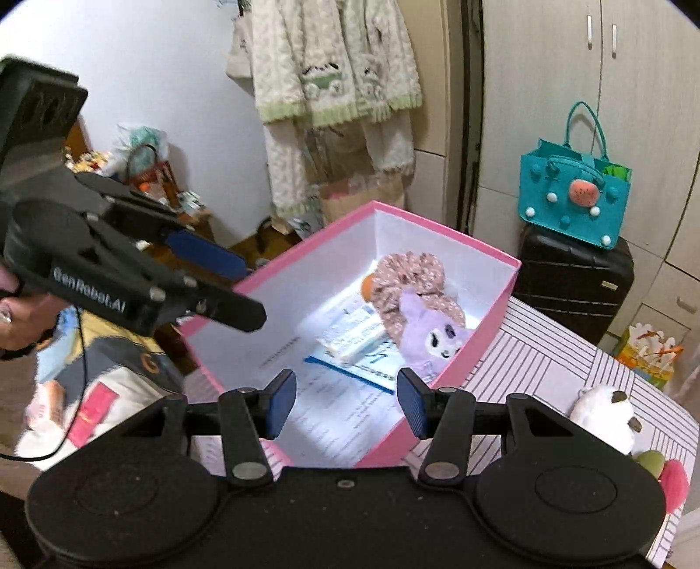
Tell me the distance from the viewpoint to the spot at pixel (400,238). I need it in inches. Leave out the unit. 15.8
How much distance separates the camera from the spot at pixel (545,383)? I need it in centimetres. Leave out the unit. 30.8
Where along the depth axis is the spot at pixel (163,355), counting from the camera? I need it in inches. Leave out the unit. 34.6
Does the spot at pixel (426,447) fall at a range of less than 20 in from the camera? Yes
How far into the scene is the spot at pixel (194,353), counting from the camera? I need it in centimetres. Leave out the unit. 26.5
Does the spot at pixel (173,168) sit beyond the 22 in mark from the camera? Yes
